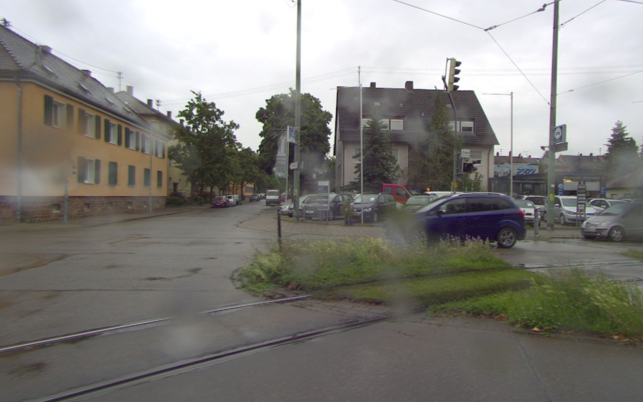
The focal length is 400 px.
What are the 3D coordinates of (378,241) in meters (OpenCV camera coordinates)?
(1.27, 0.86, 8.74)

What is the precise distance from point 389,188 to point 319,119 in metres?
10.9

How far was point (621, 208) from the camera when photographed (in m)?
15.6

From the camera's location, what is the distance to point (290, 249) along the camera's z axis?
25.4 feet

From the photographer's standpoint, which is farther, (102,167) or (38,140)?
(102,167)

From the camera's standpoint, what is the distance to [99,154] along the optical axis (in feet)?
86.3

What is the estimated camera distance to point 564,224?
2031 cm

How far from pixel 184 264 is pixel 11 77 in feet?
57.5

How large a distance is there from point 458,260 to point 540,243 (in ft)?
20.5

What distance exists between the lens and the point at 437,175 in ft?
119

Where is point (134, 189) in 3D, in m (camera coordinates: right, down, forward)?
(-14.72, -0.87, 31.85)

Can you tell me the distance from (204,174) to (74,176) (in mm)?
25785

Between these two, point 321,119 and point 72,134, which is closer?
point 72,134

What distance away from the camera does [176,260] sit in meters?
8.60

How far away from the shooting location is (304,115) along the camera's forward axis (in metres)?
36.6

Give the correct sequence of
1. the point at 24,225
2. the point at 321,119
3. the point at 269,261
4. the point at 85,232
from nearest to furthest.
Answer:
the point at 269,261
the point at 85,232
the point at 24,225
the point at 321,119

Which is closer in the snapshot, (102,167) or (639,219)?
(639,219)

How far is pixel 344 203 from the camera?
68.5 feet

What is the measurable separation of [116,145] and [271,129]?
43.2 ft

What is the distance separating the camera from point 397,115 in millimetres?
40536

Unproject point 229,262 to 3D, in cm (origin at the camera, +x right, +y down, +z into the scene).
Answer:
(-190, 123, 831)

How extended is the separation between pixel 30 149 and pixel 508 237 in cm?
2140

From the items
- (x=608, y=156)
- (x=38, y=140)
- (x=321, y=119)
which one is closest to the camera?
(x=38, y=140)
